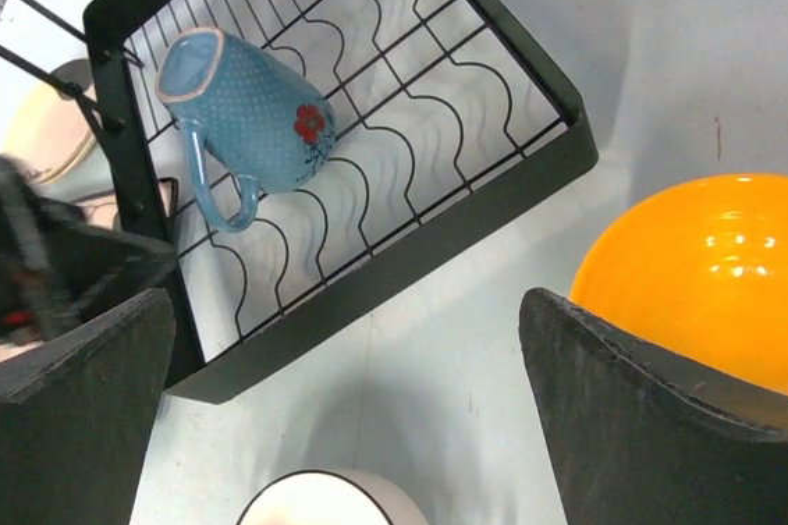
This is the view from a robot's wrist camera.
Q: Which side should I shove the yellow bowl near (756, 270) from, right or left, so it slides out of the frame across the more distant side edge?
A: right
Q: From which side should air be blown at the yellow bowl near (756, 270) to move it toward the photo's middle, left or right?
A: right
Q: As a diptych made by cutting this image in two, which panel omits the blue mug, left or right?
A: right
